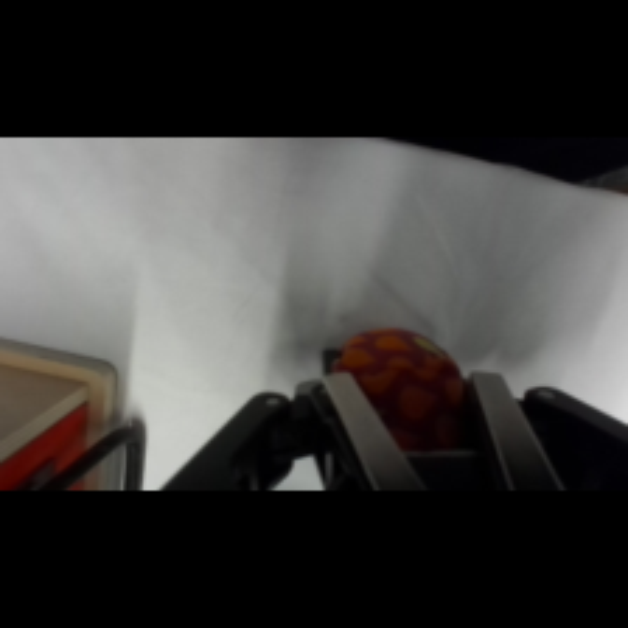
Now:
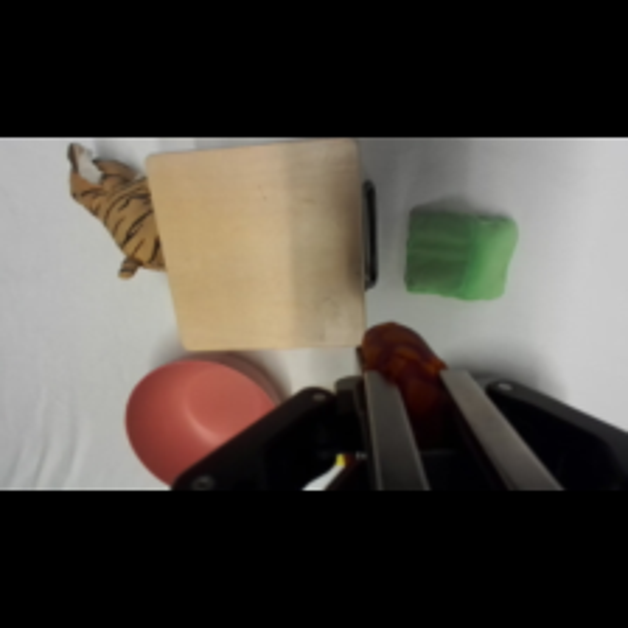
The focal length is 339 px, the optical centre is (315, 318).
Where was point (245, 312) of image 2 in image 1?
out of view
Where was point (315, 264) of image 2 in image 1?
out of view
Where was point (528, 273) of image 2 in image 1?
out of view
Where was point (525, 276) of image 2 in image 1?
out of view
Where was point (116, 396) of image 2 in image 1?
out of view
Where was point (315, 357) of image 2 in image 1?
out of view
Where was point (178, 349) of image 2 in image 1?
out of view
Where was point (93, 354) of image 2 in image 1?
out of view
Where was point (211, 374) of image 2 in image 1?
out of view
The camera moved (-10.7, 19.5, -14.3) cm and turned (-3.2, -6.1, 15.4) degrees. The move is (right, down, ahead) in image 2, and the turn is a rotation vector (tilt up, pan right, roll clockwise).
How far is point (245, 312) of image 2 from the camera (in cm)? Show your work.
Same point in image 1: out of view, so can't triangulate
Depth by eye ≈ 26.5 cm
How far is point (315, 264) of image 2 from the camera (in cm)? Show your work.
Same point in image 1: out of view, so can't triangulate
Depth by eye ≈ 25.0 cm
